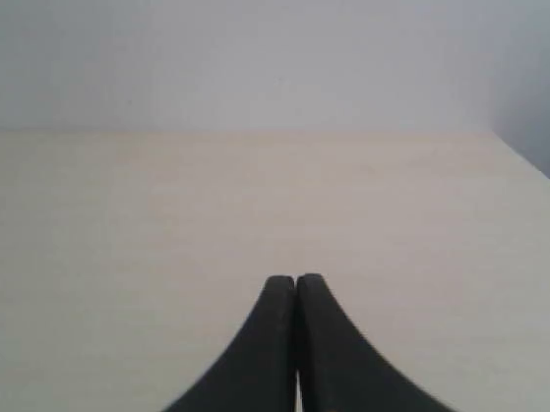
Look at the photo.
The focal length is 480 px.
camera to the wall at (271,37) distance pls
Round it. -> 24 inches
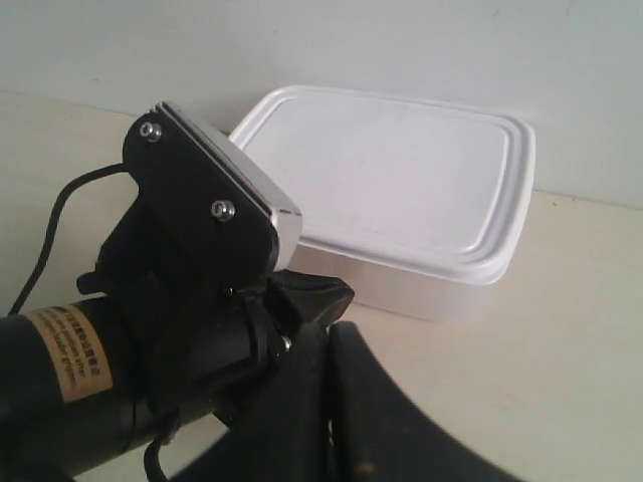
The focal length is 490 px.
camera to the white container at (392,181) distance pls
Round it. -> 11 inches
